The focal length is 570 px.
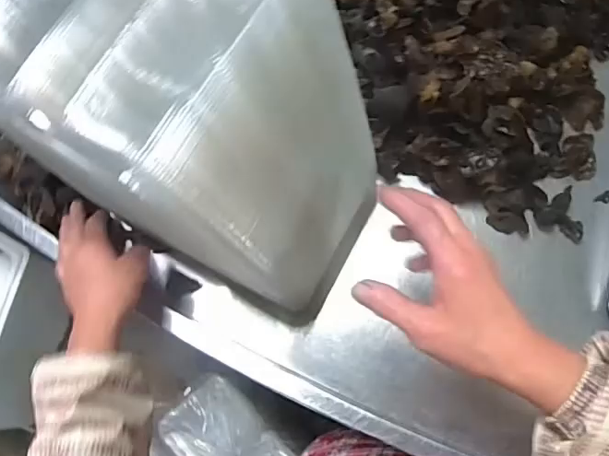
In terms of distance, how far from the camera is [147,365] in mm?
1405

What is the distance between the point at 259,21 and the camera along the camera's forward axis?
0.28 meters

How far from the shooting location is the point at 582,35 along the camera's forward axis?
0.60m

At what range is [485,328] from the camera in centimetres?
34.0

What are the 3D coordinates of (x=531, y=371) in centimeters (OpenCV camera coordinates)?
(14.2, 9.4, 33.2)

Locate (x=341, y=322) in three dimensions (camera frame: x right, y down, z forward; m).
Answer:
(0.037, 0.099, 0.588)

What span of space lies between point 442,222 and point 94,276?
0.982ft

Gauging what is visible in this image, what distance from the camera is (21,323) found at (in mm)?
1099

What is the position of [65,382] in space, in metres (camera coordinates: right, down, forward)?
(-0.190, 0.122, 0.408)

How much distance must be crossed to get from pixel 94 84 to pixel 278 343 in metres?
0.33

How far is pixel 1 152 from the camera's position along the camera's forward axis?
63.0cm

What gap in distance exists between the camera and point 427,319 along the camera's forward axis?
35.0 centimetres

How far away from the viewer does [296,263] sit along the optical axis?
476 mm

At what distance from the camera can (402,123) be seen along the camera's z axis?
1.814ft
